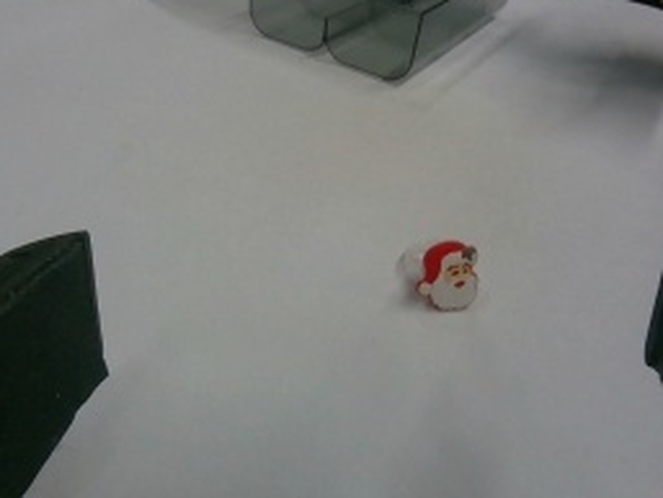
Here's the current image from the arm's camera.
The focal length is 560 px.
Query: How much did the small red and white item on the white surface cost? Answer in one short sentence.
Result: I can't tell its price from the photo.
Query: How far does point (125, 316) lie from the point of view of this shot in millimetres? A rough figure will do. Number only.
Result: 187
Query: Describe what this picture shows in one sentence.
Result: A small Santa-head trinket sits on a plain white surface between dark gripper fingers, with part of a clear gray plastic object at the top.
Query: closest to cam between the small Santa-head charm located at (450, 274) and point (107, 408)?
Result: point (107, 408)
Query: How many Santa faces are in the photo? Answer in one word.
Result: One
